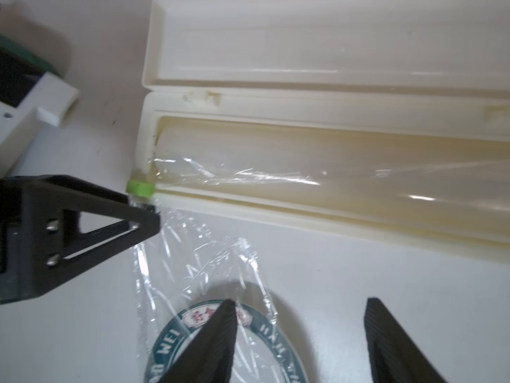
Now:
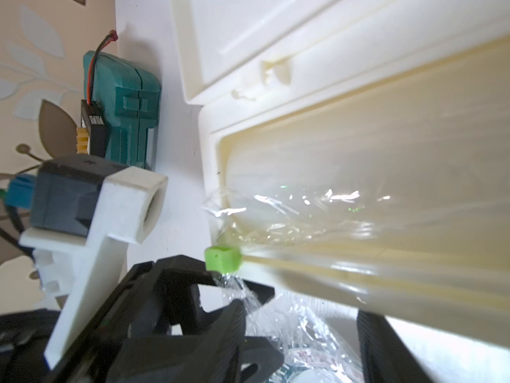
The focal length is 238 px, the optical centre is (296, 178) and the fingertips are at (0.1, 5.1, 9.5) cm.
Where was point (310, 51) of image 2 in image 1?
[236, 97]
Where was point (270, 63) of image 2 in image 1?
[211, 93]
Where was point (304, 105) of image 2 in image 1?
[228, 120]
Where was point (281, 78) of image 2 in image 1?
[215, 102]
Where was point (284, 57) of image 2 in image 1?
[219, 93]
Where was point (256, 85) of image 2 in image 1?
[201, 99]
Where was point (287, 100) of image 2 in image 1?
[217, 113]
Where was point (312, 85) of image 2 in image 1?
[233, 112]
